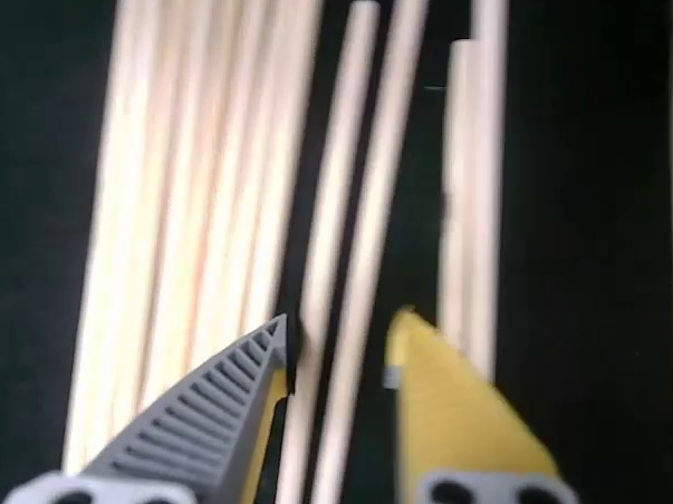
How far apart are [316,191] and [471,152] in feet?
0.12

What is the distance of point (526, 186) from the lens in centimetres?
11.5

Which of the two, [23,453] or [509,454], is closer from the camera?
[509,454]

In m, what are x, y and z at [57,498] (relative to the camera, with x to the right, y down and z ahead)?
(-0.040, 0.035, 0.071)

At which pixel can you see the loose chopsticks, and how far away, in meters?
[364, 213], 0.122 meters

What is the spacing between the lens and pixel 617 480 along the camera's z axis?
116 millimetres

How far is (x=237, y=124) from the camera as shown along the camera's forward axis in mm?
127

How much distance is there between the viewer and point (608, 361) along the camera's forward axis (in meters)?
0.12

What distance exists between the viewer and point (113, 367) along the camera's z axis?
0.13 m

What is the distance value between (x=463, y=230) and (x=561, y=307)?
2.8 centimetres

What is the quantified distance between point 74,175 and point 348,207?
0.07m

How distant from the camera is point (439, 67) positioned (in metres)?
0.12

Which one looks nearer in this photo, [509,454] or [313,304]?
[509,454]

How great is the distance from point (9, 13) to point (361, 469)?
14.7 cm

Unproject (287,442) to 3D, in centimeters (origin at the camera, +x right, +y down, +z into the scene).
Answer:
(-1.3, 4.9, 13.0)

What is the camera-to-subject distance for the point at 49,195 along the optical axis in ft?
0.43

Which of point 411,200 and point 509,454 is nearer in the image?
point 509,454

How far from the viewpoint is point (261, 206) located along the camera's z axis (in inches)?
4.98
